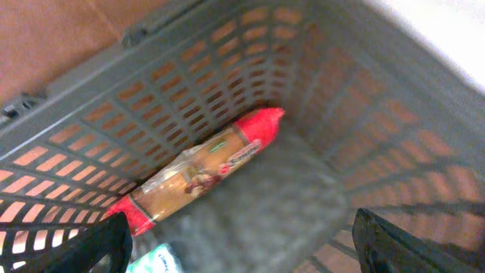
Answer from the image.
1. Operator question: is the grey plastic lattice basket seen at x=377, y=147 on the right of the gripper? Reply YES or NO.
YES
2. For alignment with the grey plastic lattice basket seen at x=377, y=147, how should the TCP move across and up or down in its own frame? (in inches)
5.5 inches right, then 1.9 inches down
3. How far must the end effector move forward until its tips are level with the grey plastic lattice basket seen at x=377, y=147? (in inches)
Approximately 6.0 inches
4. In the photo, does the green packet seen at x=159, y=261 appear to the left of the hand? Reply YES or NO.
YES
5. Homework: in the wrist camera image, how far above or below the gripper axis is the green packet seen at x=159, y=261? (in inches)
9.7 inches down
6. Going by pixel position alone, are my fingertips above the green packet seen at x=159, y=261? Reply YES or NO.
YES
